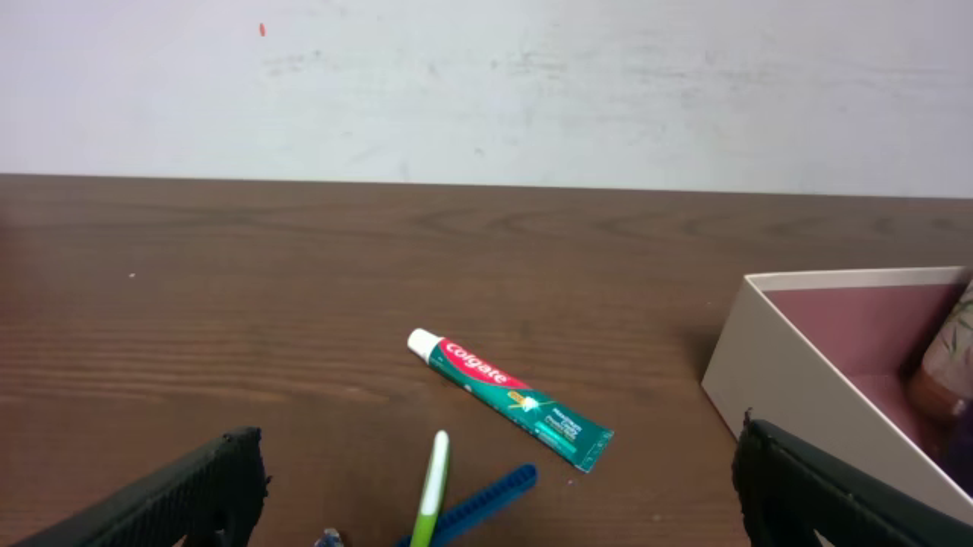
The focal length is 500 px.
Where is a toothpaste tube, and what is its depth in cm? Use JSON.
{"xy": [552, 423], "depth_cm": 28.9}
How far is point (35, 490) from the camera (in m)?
0.252
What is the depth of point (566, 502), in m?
0.260
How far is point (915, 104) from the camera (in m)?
0.579
